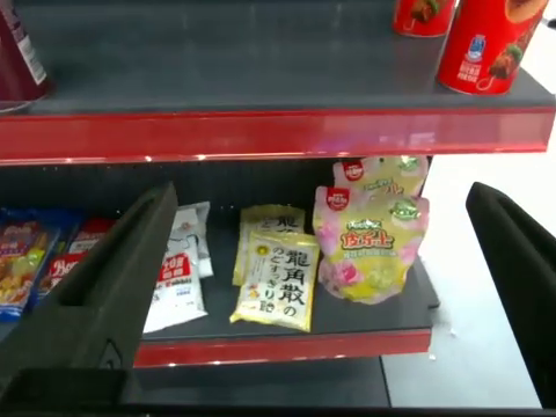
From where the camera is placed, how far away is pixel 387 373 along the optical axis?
3.642 feet

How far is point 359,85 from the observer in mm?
341

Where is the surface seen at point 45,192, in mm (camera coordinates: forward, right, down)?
(779, -457, -31)

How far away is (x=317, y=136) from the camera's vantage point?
321mm

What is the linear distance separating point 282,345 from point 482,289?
99.1cm

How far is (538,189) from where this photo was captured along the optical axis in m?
1.69

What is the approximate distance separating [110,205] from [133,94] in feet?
1.74

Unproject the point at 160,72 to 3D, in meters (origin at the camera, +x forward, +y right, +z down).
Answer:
(0.367, -0.109, -0.128)

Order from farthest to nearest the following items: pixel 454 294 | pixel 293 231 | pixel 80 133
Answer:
1. pixel 454 294
2. pixel 293 231
3. pixel 80 133

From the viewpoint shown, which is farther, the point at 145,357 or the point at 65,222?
the point at 65,222

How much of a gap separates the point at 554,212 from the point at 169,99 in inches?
71.05

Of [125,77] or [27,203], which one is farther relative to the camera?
[27,203]

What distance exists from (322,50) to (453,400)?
1.06 meters

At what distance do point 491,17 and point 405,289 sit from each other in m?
0.50

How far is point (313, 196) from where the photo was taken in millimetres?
800

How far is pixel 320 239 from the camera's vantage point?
617mm

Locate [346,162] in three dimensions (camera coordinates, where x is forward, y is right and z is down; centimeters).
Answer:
(62.3, 11.4, -7.4)

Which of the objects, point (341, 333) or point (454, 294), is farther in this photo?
point (454, 294)

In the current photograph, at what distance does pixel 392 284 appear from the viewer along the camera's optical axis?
0.64 meters

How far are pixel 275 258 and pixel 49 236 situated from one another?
16.68 inches

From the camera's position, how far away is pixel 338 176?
615 millimetres

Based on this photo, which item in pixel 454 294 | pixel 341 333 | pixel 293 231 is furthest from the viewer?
pixel 454 294

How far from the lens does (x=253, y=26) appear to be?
464 mm
